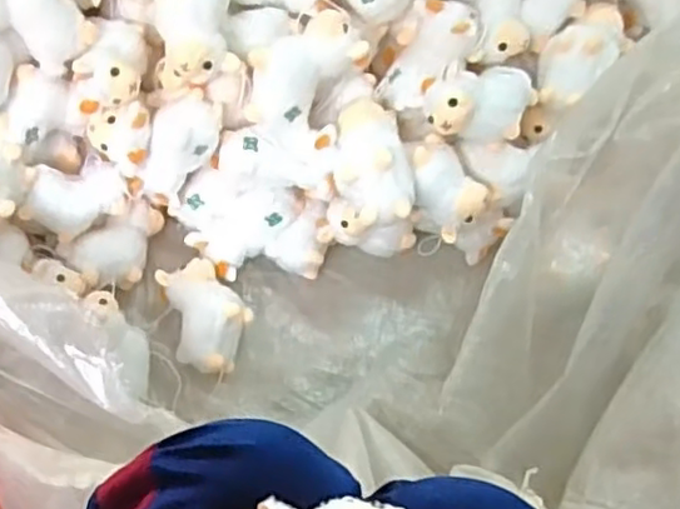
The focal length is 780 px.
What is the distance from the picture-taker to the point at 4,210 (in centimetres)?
68.8

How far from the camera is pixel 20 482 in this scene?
526mm

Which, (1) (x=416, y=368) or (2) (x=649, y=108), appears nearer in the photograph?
(2) (x=649, y=108)

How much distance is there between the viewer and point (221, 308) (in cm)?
78.8

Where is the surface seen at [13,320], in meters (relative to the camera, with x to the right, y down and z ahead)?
(-0.256, 0.051, 0.578)

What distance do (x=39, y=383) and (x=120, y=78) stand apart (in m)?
0.296

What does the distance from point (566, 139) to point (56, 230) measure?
20.22 inches

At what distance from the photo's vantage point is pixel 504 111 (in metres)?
0.811

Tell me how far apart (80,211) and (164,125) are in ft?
0.401

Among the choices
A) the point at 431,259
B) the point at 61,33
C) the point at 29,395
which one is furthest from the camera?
the point at 431,259

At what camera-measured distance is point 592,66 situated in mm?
825

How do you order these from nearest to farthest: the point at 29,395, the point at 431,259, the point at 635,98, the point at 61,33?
the point at 29,395 → the point at 61,33 → the point at 635,98 → the point at 431,259

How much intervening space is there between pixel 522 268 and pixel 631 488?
24.8 cm

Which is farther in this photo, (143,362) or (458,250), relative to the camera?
(458,250)

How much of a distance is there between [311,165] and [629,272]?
0.301 m

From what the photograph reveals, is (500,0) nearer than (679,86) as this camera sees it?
No

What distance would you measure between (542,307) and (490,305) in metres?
0.066

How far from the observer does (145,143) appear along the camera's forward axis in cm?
77.1

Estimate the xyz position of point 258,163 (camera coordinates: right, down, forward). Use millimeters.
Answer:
(-85, -90, 789)

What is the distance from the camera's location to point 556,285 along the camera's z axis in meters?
0.813

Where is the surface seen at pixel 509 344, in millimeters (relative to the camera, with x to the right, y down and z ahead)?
(156, 89, 788)

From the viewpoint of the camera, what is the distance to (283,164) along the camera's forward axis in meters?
0.791

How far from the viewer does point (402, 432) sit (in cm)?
70.3
